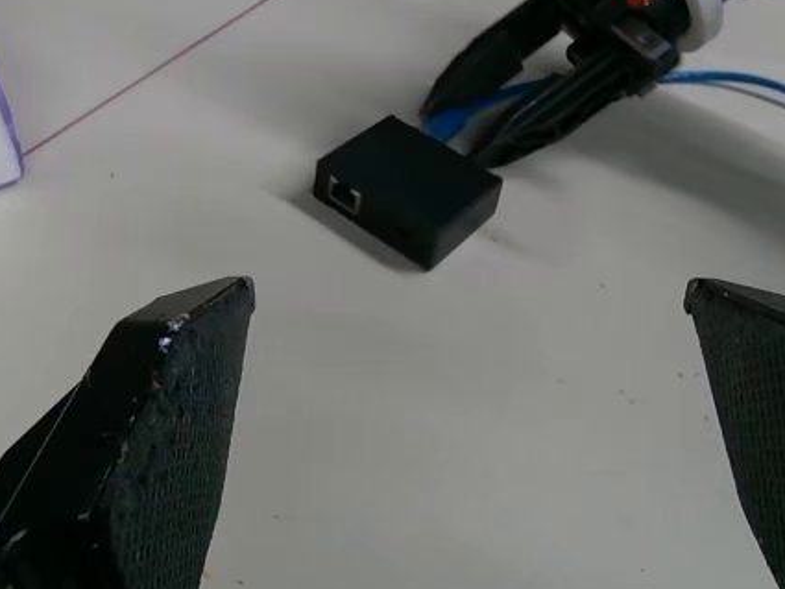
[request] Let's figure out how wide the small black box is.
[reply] 2.2 inches.
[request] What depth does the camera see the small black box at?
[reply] 10.1 inches.
